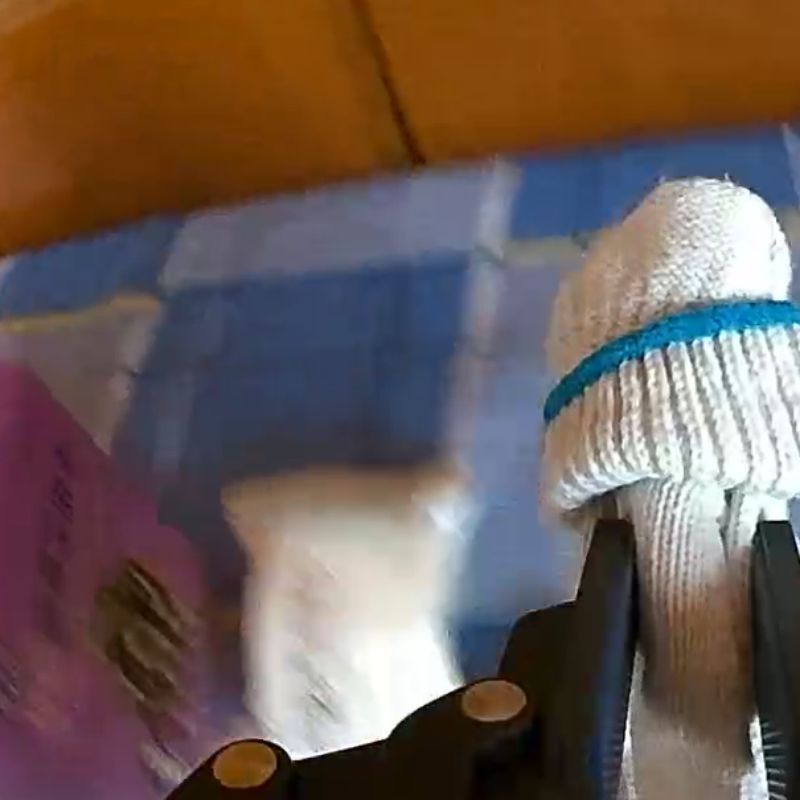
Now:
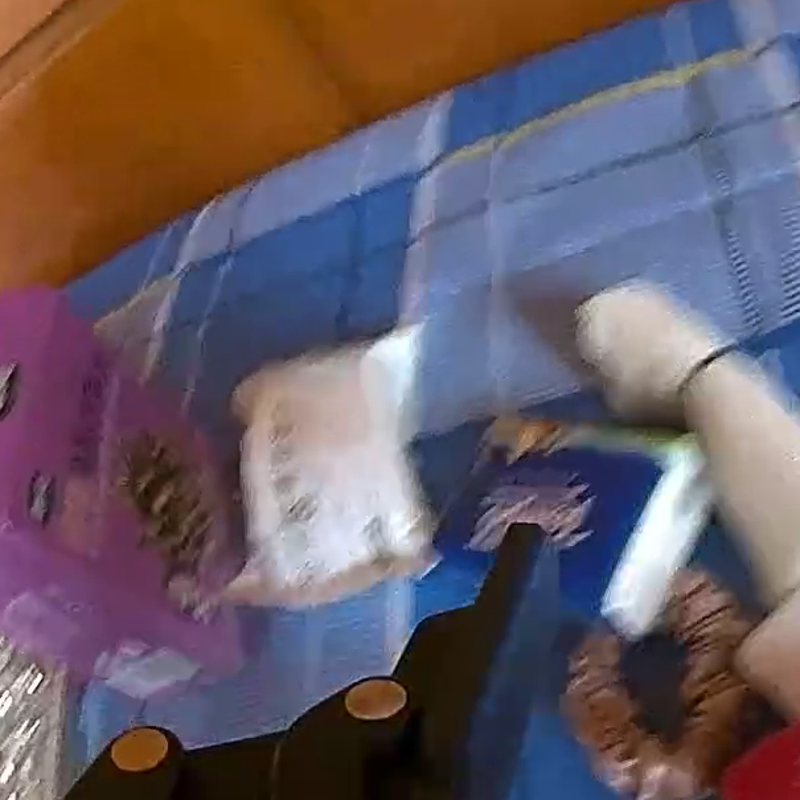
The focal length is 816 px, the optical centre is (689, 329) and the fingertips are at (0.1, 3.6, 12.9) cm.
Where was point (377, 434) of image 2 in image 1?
[419, 624]
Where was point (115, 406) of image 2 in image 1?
[90, 535]
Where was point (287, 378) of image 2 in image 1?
[309, 521]
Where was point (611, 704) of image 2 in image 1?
out of view
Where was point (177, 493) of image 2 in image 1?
[159, 636]
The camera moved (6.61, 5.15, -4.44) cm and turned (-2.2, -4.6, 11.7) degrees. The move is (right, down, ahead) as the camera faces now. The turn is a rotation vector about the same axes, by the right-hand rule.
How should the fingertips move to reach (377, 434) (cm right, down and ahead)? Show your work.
Match in image 1: (419, 624)
Lens distortion: too large to triangulate
Depth by eye ≈ 26.4 cm
Right of the camera ≈ -10.7 cm
Down from the camera ≈ 3.6 cm
From the fingertips = (right, down, depth) - fingertips = (-10.7, 3.6, 26.4) - (0.1, 3.6, 12.9) = (-10.8, 0.0, 13.5) cm
Between the fingers? no
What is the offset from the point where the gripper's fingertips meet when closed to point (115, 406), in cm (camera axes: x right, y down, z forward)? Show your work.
Match in image 1: (90, 535)
Lens distortion: too large to triangulate
Depth by eye ≈ 23.9 cm
Right of the camera ≈ -20.6 cm
Down from the camera ≈ 2.8 cm
From the fingertips = (right, down, depth) - fingertips = (-20.6, 2.8, 23.9) - (0.1, 3.6, 12.9) = (-20.7, -0.8, 11.0) cm
Between the fingers? no
